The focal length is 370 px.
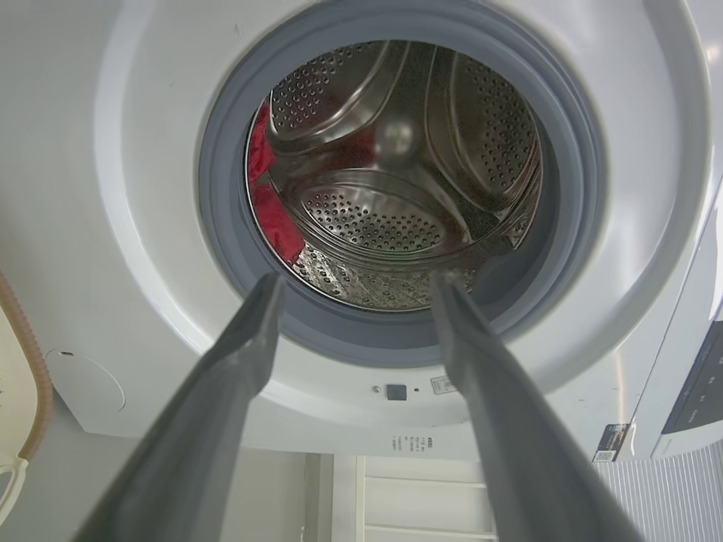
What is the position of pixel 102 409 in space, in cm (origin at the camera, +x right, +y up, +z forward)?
(-34.7, -18.6, 49.6)

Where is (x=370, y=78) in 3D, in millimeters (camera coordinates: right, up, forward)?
(15, 326, 620)

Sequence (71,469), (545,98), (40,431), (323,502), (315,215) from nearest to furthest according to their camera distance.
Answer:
(545,98) → (40,431) → (71,469) → (315,215) → (323,502)

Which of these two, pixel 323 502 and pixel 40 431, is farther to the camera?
pixel 323 502

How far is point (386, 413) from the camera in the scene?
44.4cm

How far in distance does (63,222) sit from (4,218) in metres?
0.07

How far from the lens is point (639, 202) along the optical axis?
0.29 meters

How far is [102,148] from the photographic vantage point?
314 millimetres

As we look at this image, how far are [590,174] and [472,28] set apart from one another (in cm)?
14.3

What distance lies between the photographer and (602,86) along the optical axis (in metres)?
0.26

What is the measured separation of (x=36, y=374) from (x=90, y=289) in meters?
0.09

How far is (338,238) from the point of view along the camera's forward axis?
78.6 centimetres

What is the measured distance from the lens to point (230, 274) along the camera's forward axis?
37.6cm

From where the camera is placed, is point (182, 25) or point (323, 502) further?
point (323, 502)

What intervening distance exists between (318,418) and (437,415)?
13.8 centimetres

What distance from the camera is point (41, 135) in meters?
0.31

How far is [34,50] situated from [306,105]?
1.423 feet

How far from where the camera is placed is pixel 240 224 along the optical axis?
38.6cm

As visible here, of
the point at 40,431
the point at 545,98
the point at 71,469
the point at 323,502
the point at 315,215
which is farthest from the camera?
the point at 323,502

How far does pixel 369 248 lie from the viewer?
2.603 ft

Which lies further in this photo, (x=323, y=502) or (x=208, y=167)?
(x=323, y=502)

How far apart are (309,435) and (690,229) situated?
43.7 centimetres

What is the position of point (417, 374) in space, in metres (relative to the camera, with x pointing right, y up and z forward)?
(0.062, -0.116, 0.419)
